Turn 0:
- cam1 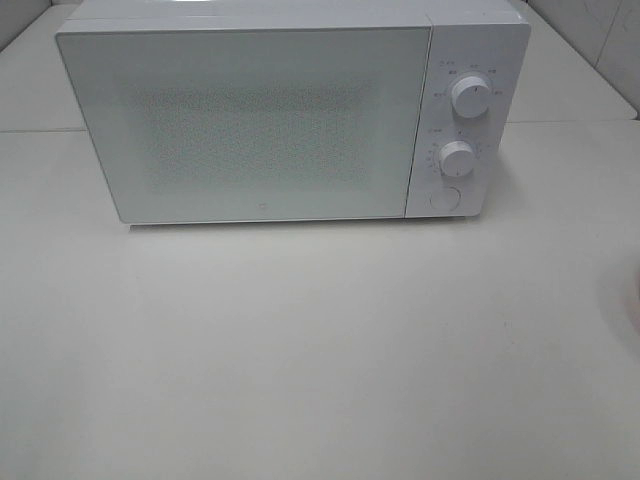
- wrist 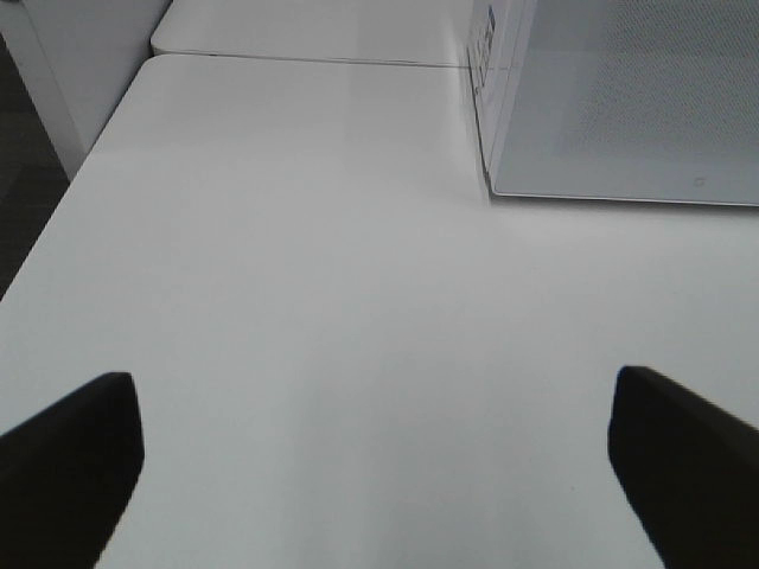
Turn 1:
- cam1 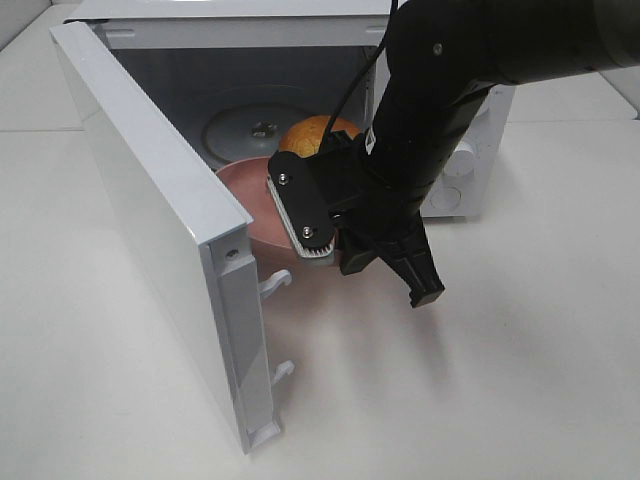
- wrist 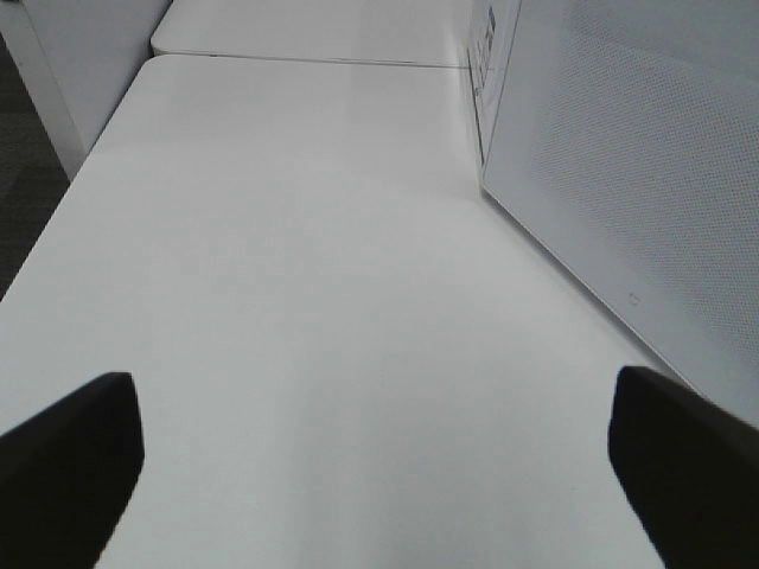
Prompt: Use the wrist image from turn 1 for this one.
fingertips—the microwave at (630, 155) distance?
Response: 32.1cm.

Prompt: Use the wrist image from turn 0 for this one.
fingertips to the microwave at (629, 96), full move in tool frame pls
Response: Right: 19.7cm / up: 2.8cm / forward: 35.9cm.

